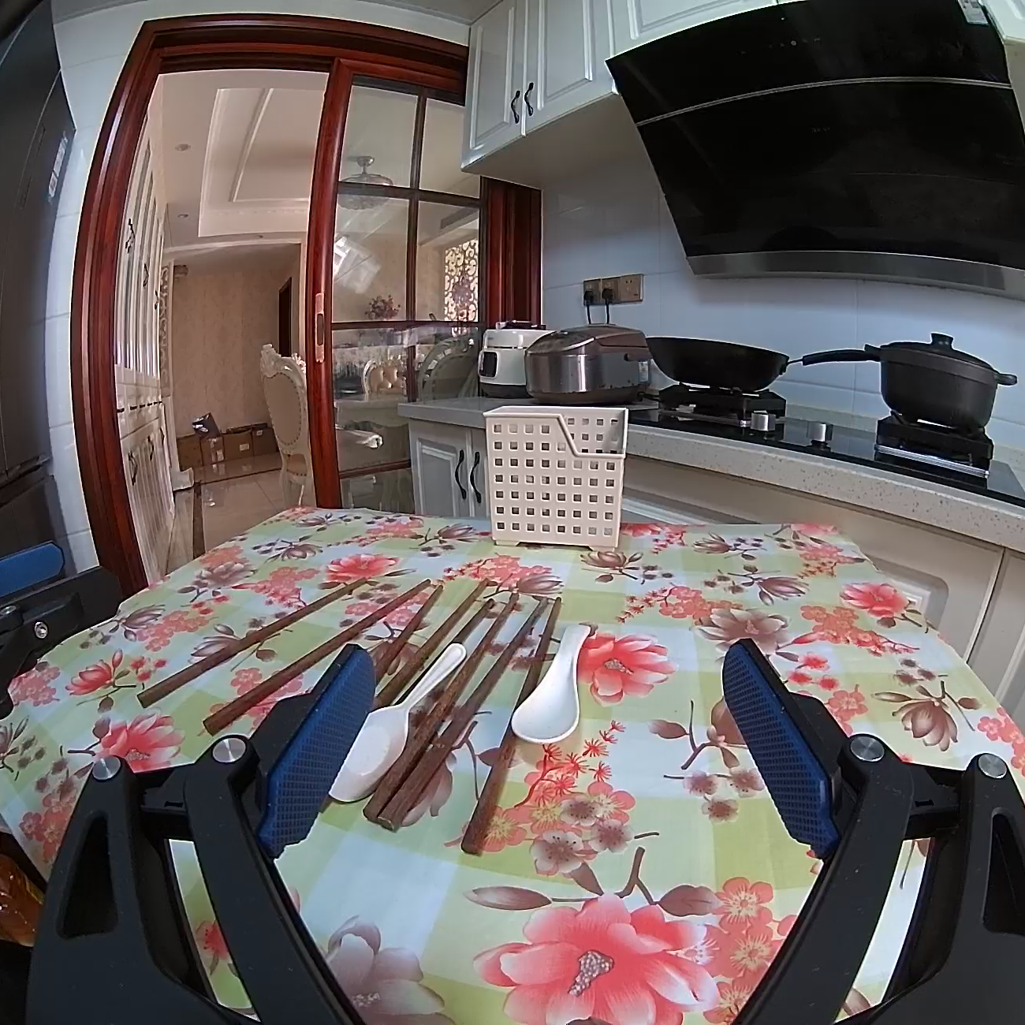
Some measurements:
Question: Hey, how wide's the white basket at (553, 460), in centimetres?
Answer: 14.1 cm

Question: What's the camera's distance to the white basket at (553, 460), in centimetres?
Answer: 49.5 cm

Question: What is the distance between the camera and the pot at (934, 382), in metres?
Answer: 0.543 m

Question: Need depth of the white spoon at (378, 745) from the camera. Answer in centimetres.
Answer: 21.8 cm

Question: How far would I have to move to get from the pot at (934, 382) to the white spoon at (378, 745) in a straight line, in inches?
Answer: 32.0 in

